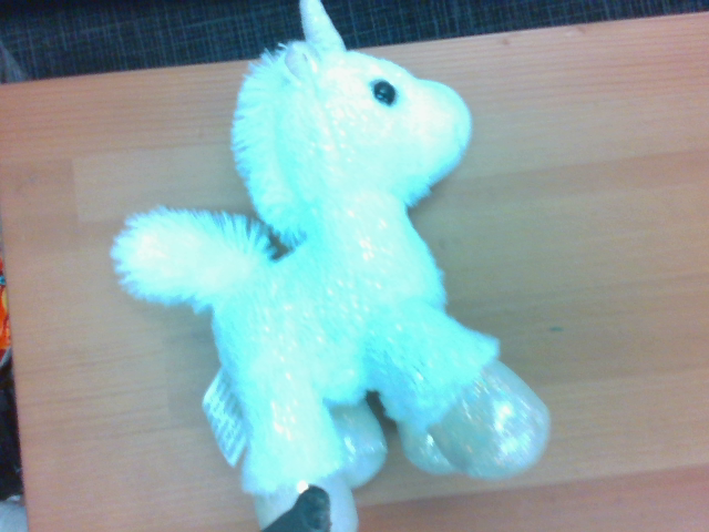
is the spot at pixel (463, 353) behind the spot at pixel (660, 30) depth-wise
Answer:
No.
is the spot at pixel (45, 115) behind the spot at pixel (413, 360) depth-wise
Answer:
Yes.
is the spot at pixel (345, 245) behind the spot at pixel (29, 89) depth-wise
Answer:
No.
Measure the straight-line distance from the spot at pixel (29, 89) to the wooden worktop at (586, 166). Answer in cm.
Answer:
About 26.7 cm.
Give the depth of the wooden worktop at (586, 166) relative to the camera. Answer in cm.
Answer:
Roughly 32.7 cm.
